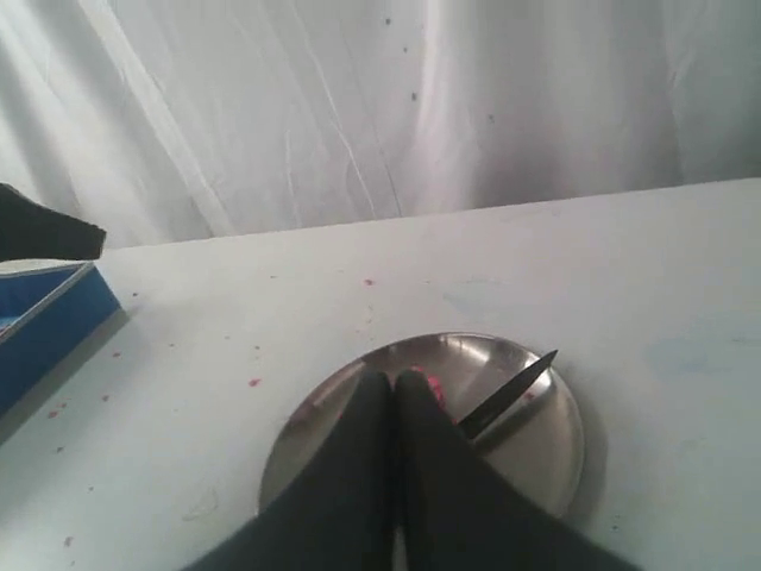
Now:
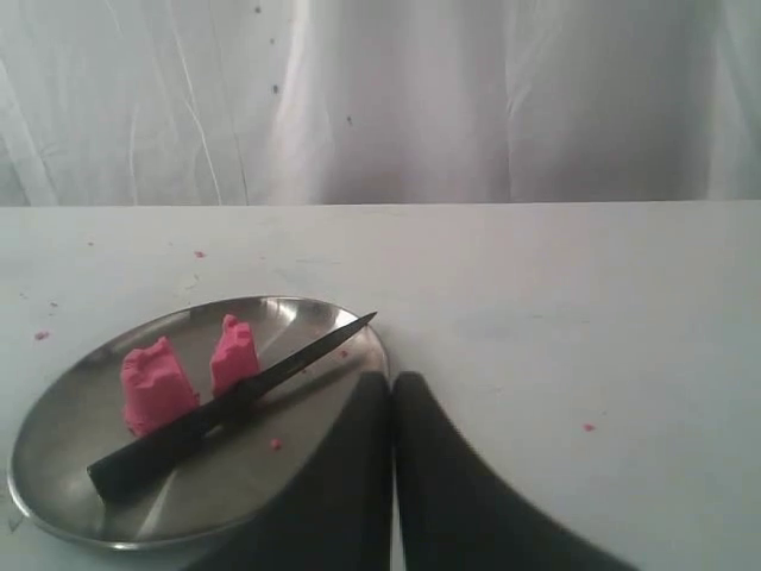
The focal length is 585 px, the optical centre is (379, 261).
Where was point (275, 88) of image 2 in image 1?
[413, 96]
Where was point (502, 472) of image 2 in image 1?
[721, 541]
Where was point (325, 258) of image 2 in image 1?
[490, 278]
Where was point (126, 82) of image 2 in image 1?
[274, 112]
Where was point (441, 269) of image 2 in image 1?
[617, 283]
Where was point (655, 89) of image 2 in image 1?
out of view
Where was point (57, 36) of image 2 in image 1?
[209, 79]
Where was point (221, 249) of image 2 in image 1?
[388, 273]
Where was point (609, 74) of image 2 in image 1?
out of view
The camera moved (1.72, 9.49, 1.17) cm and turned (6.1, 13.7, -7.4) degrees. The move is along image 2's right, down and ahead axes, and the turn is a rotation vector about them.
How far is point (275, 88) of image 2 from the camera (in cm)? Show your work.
Match in image 1: (413, 96)
Lens distortion: small
With the camera's turn undone = (413, 96) rotated by (-6.1, -13.7, 7.4) degrees = (290, 157)
Parallax in y = 157 − 88 = 69 px
Pixels from centre = 157 − 261 = -104 px
Depth = (focal length × move down − pixels from centre × move ahead) / parallax = (585 × 9.49 − (-104) × 1.17) / 69 = (5551.65 − (-121.68)) / 69 = 5673.33 / 69 = 82.2 cm
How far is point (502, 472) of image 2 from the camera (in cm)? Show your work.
Match in image 1: (721, 541)
Lens distortion: small
With the camera's turn undone = (721, 541) rotated by (-6.1, -13.7, 7.4) degrees = (528, 622)
Parallax in y = 622 − 472 = 150 px
Pixels from centre = 622 − 261 = 361 px
Depth = (focal length × move down − pixels from centre × move ahead) / parallax = (585 × 9.49 − 361 × 1.17) / 150 = (5551.65 − 422.37) / 150 = 5129.28 / 150 = 34.2 cm
